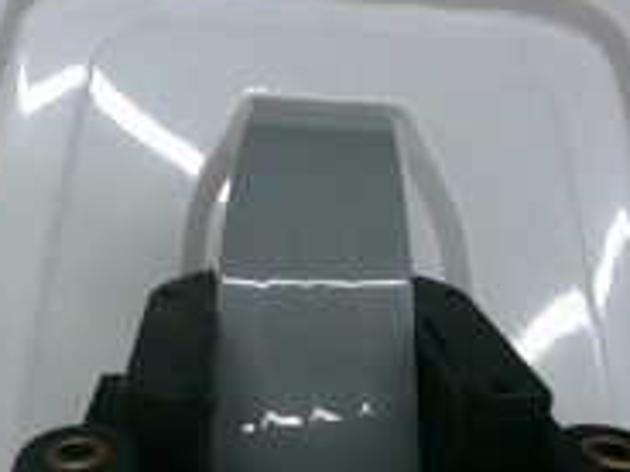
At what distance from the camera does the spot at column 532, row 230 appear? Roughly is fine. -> approx. 17 cm
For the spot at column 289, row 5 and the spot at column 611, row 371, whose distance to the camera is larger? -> the spot at column 289, row 5
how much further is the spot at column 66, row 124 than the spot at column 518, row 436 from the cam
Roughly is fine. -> approx. 9 cm
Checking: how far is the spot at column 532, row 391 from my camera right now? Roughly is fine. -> approx. 8 cm
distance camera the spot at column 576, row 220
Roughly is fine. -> approx. 17 cm
